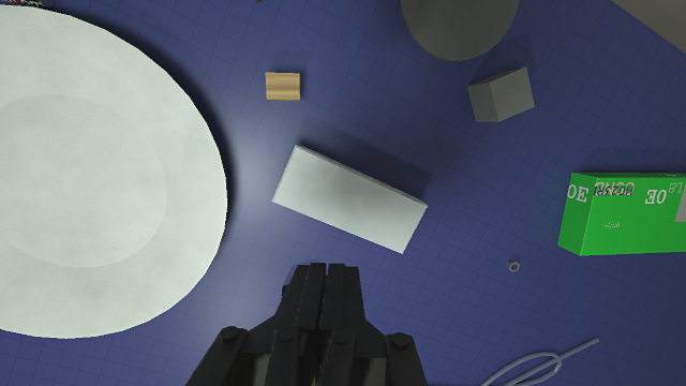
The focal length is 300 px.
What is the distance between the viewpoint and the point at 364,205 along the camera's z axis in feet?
0.733

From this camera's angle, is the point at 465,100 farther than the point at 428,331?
No

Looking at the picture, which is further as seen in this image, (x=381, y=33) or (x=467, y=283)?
(x=467, y=283)

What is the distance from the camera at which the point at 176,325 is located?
25.0 cm

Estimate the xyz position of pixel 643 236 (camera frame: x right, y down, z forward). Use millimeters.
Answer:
(265, 38, 265)

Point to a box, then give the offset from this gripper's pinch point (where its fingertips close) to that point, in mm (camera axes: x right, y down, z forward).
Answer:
(624, 213), offset (246, -21, 138)

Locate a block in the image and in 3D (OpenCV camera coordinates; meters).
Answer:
(347, 199), at (0.004, 0.005, 0.221)

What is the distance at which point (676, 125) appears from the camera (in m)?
0.273

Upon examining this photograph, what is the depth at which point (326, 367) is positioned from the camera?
70 mm

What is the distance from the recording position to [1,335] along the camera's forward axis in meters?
0.232

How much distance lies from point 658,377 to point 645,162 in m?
0.264

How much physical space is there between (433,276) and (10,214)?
32.7 cm

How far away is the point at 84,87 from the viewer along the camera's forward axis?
197mm

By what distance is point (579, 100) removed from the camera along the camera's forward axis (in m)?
0.254

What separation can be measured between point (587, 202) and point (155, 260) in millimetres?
351

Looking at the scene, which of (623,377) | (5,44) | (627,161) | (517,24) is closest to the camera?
(5,44)

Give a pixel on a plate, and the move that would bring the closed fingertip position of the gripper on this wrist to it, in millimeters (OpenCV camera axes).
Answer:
[98,181], offset (-168, -46, 95)

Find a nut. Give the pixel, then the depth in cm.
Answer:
[513, 267], 28.1 cm

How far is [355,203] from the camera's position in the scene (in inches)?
8.74

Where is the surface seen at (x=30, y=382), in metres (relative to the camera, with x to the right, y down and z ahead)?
(-0.254, 0.154, 0.244)

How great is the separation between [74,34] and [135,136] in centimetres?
6.5
